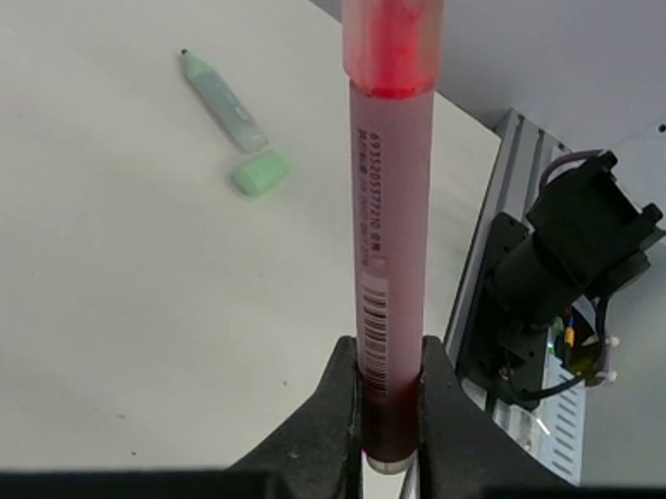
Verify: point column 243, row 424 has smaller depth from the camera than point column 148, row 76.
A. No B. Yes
B.

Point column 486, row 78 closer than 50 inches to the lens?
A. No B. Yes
B.

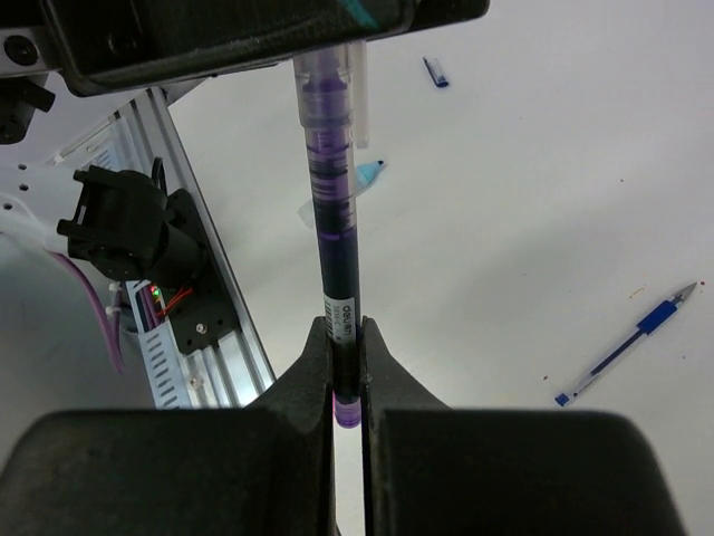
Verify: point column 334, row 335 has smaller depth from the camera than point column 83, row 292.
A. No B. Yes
B.

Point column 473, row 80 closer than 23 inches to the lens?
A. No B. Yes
B.

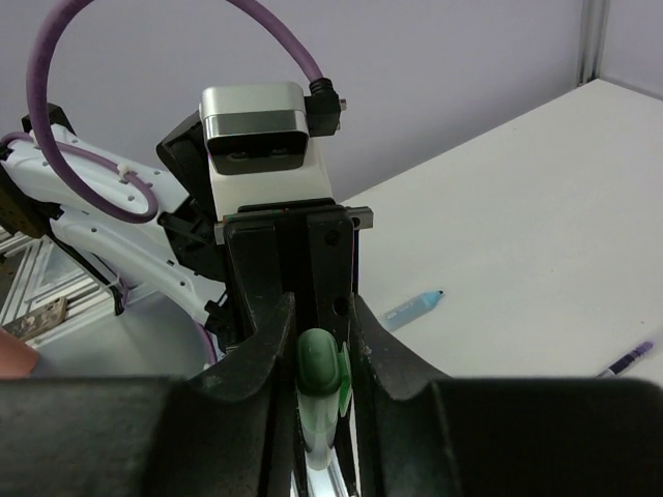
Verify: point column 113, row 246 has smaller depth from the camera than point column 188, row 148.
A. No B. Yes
A.

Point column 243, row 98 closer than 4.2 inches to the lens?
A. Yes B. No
B.

